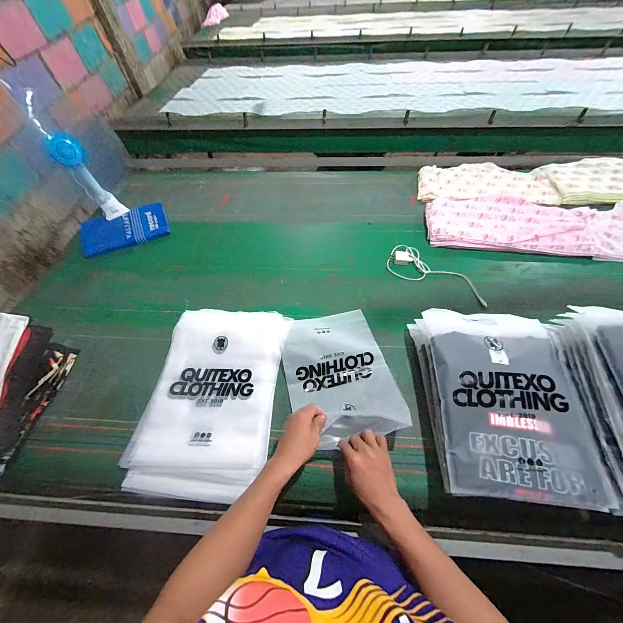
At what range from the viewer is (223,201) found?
3.616 feet

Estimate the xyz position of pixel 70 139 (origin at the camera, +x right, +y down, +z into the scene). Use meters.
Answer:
(-0.789, -0.564, 0.859)

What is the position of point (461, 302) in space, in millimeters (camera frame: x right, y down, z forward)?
(416, -25, 729)

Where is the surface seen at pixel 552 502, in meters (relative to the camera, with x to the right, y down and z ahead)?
(0.386, 0.305, 0.420)

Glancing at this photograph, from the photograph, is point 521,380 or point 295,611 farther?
point 521,380

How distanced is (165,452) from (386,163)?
4.497 ft

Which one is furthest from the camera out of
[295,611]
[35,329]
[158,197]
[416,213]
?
[158,197]

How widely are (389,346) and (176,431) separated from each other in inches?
21.11

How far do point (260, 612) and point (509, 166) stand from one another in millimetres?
1541

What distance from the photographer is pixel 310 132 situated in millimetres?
1744

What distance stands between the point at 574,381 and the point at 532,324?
0.430ft

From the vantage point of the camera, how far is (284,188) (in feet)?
3.639

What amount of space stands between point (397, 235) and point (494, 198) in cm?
41.0

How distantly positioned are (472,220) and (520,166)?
0.491m

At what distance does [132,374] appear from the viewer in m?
0.692

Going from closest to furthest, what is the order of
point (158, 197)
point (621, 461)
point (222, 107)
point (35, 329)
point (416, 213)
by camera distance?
point (621, 461)
point (35, 329)
point (416, 213)
point (158, 197)
point (222, 107)

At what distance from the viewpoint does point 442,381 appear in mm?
517

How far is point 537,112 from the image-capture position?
143.1 centimetres

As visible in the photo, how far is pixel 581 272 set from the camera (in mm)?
788

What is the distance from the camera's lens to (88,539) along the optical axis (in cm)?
130.3

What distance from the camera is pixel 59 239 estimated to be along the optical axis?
1.746 m

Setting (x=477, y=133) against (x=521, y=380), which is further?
(x=477, y=133)

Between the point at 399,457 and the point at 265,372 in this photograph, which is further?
the point at 265,372
